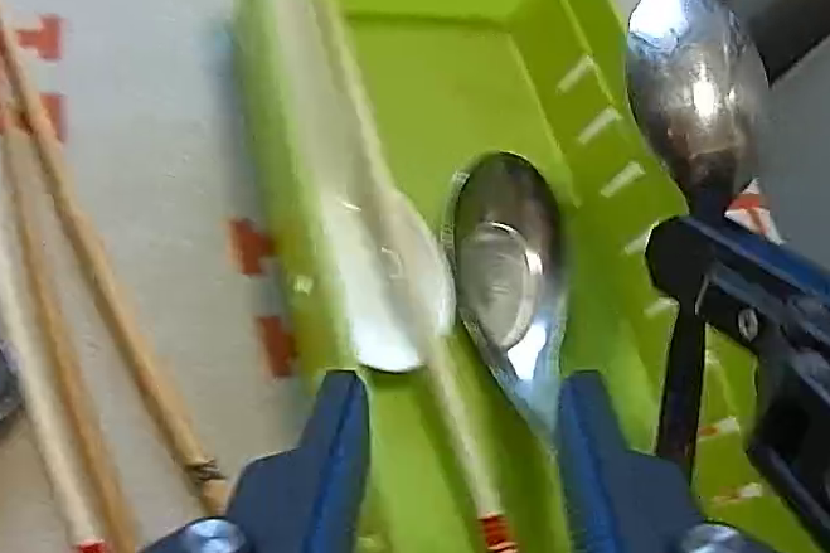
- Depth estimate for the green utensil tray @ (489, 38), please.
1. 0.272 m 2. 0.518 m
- 1
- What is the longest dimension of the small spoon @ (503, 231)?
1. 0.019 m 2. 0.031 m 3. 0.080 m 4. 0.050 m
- 3
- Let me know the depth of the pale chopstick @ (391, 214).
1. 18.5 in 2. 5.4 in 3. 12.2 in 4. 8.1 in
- 4
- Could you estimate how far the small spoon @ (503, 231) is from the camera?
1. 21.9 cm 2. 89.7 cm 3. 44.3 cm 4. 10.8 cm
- 1
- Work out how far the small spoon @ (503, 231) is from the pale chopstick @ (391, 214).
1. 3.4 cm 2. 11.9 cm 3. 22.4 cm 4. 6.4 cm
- 1
